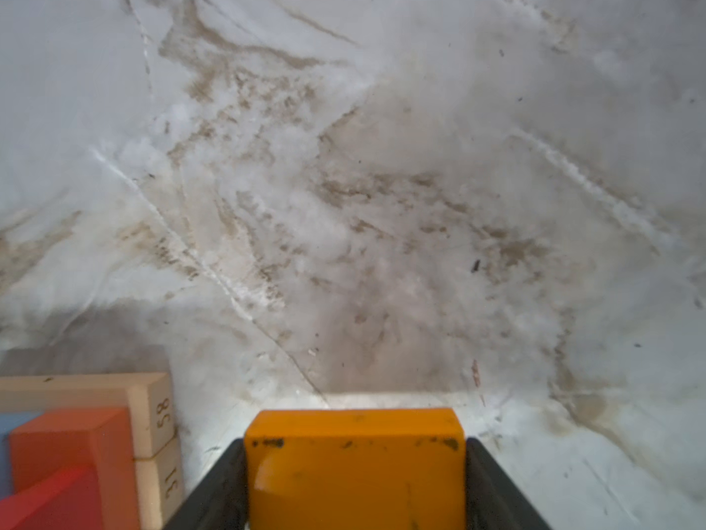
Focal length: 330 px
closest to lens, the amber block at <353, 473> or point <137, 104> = amber block at <353, 473>
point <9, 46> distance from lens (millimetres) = 131
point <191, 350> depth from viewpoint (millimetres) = 131
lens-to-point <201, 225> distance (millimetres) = 129
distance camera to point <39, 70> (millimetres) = 131
